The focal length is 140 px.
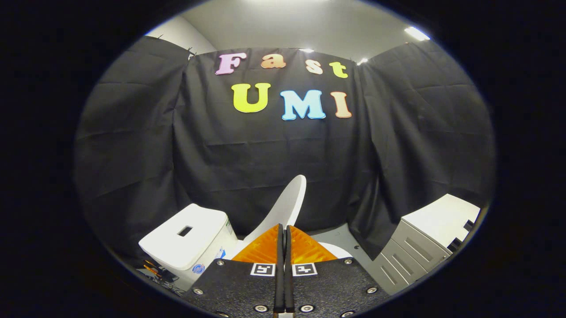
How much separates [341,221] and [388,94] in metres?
1.43

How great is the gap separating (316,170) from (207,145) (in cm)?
87.8

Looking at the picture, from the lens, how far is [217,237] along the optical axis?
1.252ft

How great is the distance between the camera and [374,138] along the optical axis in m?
1.05

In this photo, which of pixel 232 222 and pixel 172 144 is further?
pixel 232 222

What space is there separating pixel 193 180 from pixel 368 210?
1478 millimetres

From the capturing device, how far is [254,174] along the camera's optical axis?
3.480ft

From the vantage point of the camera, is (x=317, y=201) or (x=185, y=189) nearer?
(x=185, y=189)

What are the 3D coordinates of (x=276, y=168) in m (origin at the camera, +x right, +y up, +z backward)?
(-0.091, -0.035, -1.089)

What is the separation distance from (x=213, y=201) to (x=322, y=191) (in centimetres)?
89.5

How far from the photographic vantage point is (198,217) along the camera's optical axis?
0.43 meters

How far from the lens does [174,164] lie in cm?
85.3

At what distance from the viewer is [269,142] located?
1.06 metres

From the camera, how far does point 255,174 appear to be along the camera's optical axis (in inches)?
41.84

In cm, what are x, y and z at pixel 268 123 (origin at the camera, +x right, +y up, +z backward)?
(-15.0, 35.7, -104.1)

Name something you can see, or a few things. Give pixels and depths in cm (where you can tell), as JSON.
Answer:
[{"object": "white toilet lid", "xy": [287, 202]}, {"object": "white tank", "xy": [188, 234], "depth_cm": 33.0}, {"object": "grey drawer cabinet", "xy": [420, 249]}]

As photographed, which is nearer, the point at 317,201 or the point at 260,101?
the point at 260,101

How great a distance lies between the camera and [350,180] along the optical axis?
49.16 inches
